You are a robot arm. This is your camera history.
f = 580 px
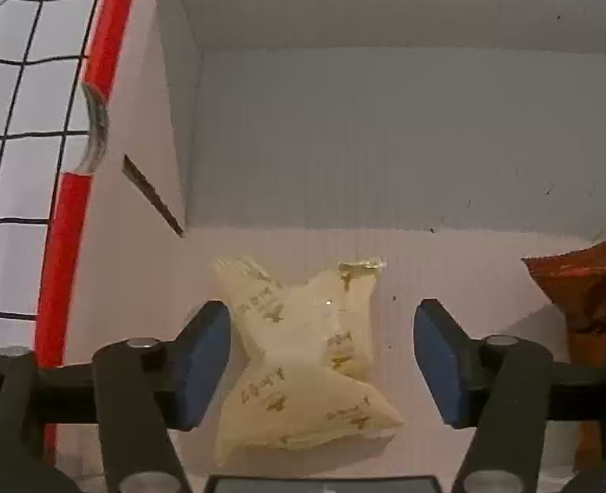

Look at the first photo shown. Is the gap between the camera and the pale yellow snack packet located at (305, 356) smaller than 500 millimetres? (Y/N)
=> Y
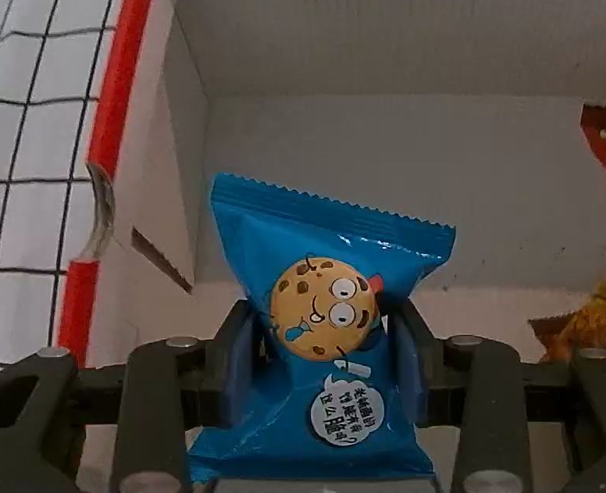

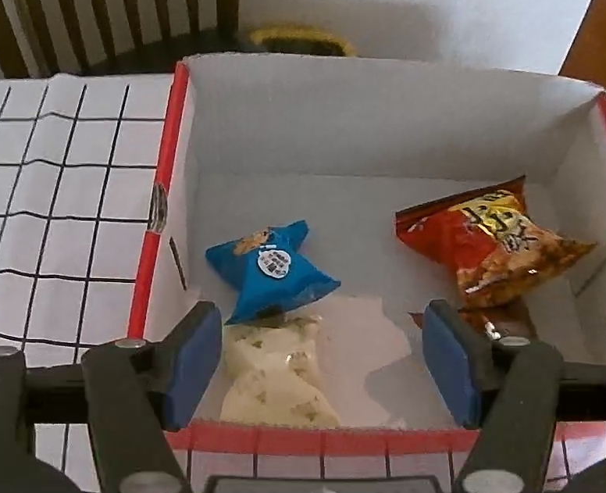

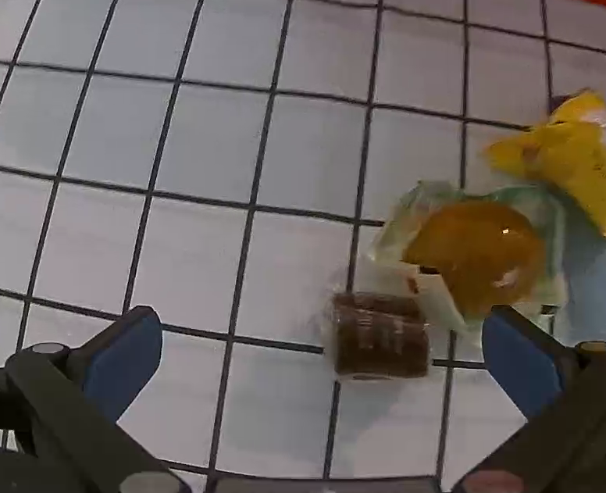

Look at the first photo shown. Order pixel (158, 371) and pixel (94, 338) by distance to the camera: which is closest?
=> Pixel (158, 371) and pixel (94, 338) differ in depth, and the closer of them is pixel (158, 371).
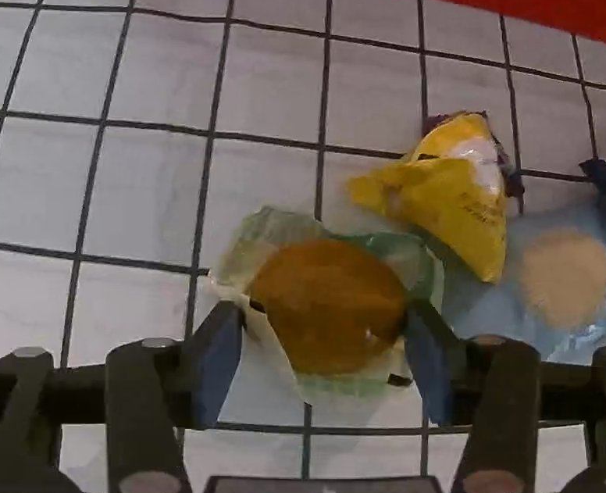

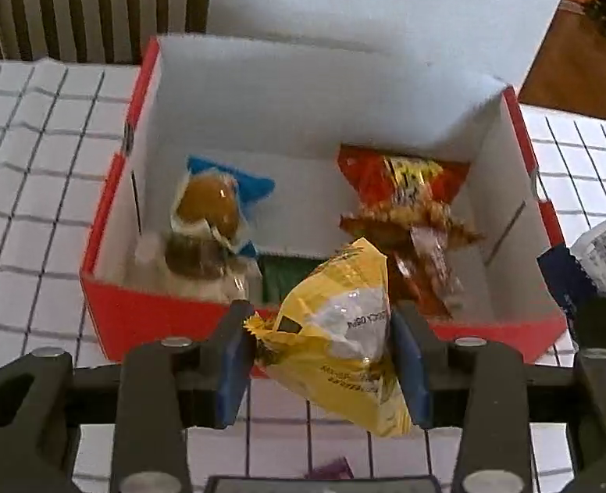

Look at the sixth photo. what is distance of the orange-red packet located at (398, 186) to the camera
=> Looking through the camera, the orange-red packet located at (398, 186) is about 423 millimetres away.
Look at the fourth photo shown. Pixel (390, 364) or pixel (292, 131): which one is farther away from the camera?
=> Checking pixel (390, 364) against pixel (292, 131), the farther from the camera turns out to be pixel (292, 131).
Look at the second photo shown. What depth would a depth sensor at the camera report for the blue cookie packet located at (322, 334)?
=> The blue cookie packet located at (322, 334) appears at a camera distance of 132 millimetres.
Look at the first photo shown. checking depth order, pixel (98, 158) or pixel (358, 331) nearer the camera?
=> Depth-wise, of pixel (98, 158) and pixel (358, 331), the nearer is pixel (98, 158).
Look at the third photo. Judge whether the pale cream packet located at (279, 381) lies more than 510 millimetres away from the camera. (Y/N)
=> N
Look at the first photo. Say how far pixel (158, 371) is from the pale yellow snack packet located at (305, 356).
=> The 3D distance between pixel (158, 371) and the pale yellow snack packet located at (305, 356) comes to 101 millimetres.
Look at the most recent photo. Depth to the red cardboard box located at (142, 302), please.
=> The red cardboard box located at (142, 302) has a depth from the camera of 288 millimetres.
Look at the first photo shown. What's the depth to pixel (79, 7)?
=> The range from the camera to pixel (79, 7) is 304 millimetres.
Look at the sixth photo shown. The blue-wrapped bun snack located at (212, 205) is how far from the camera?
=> From where the picture was taken, the blue-wrapped bun snack located at (212, 205) is about 370 millimetres away.
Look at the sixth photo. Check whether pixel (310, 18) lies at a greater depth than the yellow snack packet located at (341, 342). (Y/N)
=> Y
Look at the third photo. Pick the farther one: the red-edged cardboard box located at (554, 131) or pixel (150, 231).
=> Seen from the camera, of the red-edged cardboard box located at (554, 131) and pixel (150, 231) the further one is the red-edged cardboard box located at (554, 131).
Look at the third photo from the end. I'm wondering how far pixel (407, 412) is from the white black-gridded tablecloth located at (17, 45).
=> From the white black-gridded tablecloth located at (17, 45) to pixel (407, 412) it is 217 millimetres.
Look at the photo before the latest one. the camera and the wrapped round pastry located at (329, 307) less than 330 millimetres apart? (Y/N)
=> Y
